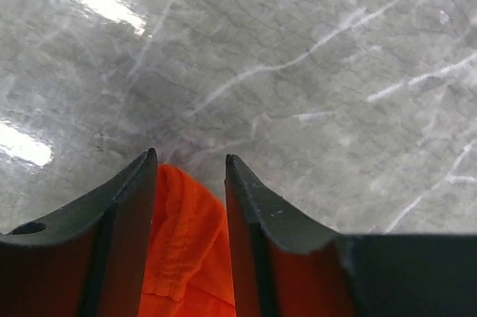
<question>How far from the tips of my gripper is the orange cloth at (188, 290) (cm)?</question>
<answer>7.2 cm</answer>
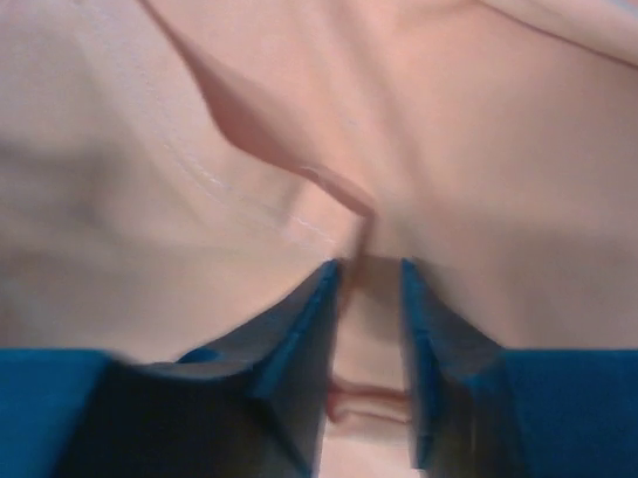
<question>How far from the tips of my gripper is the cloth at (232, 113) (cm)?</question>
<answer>6.9 cm</answer>
